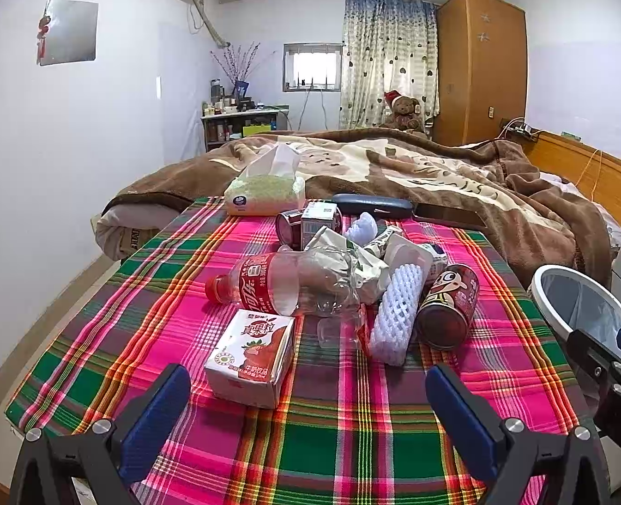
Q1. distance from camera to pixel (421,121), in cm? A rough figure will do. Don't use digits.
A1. two hundred thirty-six centimetres

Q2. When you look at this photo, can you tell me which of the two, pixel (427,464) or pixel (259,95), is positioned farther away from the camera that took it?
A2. pixel (259,95)

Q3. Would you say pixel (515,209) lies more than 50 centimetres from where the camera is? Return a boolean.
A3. true

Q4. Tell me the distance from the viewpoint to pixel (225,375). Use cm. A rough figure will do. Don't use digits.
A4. seventeen centimetres

